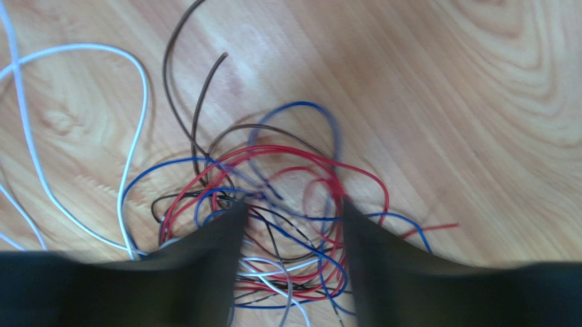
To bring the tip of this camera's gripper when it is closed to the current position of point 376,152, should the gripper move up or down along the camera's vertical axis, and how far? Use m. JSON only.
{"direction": "up", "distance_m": 0.026}

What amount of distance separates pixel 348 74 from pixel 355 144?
0.119 feet

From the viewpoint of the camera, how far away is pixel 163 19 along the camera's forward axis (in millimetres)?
135

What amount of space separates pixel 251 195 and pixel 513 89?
144mm

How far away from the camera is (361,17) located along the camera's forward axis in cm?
13.0

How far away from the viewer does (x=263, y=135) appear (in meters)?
0.156

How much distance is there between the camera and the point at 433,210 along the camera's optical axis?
17.0 cm

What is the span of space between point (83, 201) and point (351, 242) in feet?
0.555

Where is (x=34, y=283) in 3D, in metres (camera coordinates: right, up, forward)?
(-0.028, -0.012, 0.031)

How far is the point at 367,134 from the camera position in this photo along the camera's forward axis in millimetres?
153

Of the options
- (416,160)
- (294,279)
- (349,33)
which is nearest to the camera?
(349,33)

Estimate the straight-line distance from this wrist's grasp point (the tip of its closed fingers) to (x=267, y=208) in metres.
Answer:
0.031

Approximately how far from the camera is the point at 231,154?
0.522ft

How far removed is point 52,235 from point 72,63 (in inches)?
4.74

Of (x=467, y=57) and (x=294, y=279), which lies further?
(x=294, y=279)

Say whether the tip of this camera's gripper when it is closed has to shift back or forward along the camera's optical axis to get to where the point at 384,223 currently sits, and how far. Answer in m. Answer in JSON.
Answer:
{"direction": "forward", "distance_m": 0.026}

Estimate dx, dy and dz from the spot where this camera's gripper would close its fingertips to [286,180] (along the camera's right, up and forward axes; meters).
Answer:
(-0.004, 0.011, 0.018)

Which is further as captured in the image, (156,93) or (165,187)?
(165,187)

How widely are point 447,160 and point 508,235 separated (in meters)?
0.067

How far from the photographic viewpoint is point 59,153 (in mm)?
168

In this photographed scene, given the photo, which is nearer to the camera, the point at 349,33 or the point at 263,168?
the point at 349,33

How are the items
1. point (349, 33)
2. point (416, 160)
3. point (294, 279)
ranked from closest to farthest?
point (349, 33) → point (416, 160) → point (294, 279)

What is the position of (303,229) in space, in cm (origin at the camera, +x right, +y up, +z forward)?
(0.5, -3.9, 18.1)

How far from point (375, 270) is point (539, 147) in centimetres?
13.5

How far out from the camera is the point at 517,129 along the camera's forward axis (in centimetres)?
14.7

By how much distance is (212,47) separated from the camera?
13.9 centimetres

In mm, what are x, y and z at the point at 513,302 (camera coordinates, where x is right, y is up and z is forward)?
(25, -15, 33)
